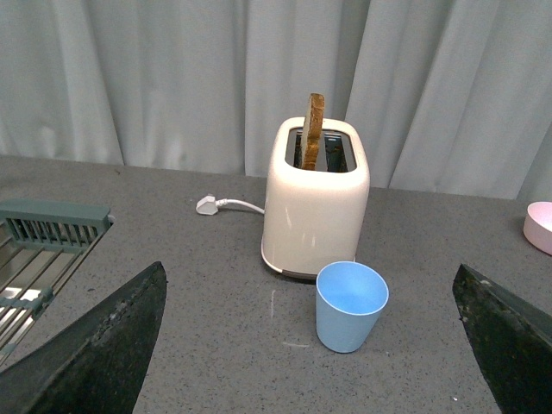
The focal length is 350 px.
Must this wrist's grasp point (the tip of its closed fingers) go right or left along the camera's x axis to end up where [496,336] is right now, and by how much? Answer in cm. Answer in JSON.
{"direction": "right", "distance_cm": 4.4}

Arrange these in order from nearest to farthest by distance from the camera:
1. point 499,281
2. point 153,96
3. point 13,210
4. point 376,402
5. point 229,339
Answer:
point 376,402 → point 229,339 → point 499,281 → point 13,210 → point 153,96

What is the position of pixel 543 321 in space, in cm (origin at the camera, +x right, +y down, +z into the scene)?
(5.9, 2.4, 7.5)

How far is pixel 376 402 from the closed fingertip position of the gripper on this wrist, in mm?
325

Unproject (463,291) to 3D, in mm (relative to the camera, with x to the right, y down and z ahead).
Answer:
(52, 22, 95)

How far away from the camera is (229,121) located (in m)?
0.694

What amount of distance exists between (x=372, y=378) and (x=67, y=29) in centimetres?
73.3

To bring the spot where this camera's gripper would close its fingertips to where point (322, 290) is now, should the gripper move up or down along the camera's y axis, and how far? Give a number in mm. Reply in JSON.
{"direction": "down", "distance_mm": 69}

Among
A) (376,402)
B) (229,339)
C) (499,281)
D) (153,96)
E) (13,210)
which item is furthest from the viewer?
(153,96)

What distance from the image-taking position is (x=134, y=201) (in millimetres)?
644

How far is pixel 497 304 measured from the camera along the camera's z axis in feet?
0.268

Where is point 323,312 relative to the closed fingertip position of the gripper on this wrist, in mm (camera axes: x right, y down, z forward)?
(43, 88, 271)

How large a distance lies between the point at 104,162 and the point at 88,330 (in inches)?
31.14

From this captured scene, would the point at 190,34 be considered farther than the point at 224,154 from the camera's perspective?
No

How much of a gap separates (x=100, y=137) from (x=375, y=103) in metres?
0.566

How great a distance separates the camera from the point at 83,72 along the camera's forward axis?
0.647 metres

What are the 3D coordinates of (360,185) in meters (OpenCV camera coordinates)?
(0.103, -0.031, 0.415)

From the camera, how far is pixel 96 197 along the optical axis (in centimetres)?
65.1

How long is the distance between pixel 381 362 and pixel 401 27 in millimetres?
511

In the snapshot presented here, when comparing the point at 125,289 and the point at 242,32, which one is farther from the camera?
the point at 242,32

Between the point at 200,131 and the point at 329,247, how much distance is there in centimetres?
40.6

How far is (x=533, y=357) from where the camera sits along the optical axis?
7.2 centimetres

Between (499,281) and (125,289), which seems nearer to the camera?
(125,289)

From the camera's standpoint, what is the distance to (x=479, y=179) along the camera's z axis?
0.704 m

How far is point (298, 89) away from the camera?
2.090 feet

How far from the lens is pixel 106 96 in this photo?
678 millimetres

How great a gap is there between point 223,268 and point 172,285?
76 millimetres
